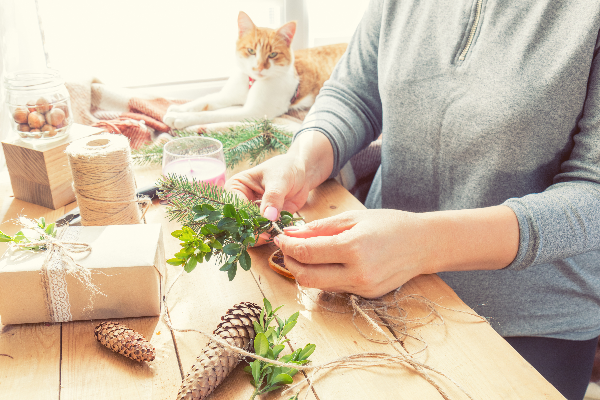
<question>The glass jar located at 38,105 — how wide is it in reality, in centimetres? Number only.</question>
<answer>9.5</answer>
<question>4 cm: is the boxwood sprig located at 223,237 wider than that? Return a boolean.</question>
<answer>True</answer>
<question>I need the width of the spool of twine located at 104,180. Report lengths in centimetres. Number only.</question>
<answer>7.7</answer>
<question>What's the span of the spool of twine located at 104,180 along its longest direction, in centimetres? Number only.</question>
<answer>11.6</answer>
